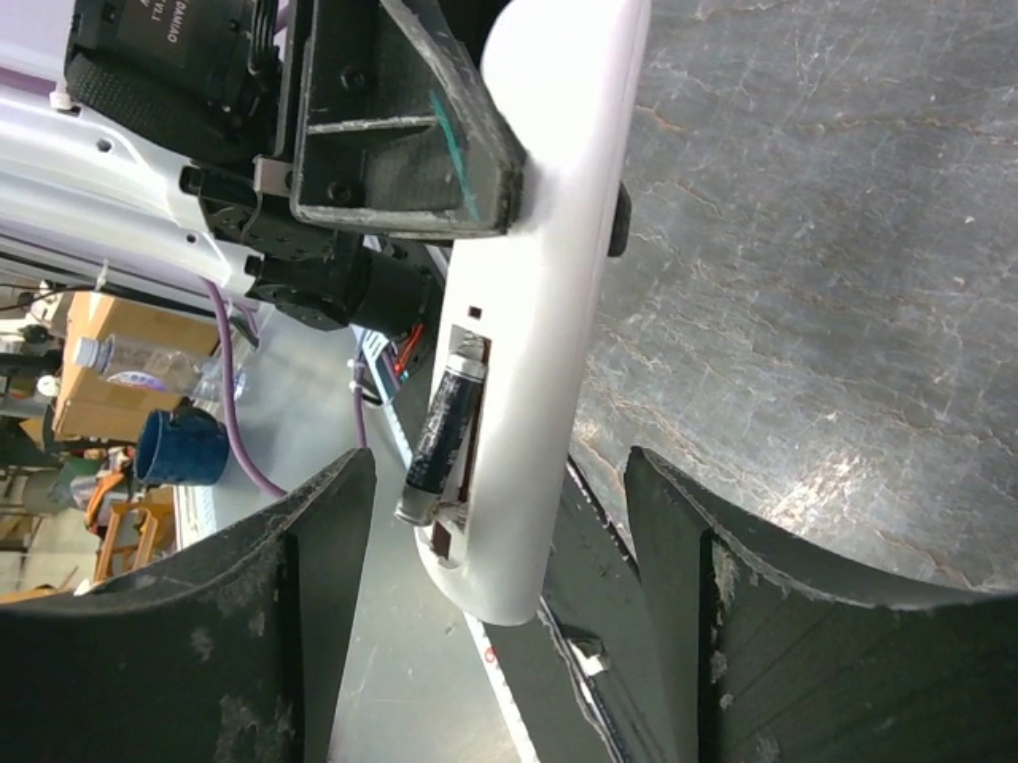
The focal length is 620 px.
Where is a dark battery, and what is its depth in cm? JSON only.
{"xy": [454, 404], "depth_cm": 14.4}
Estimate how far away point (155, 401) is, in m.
0.837
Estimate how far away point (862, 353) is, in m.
0.272
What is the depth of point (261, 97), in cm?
23.9
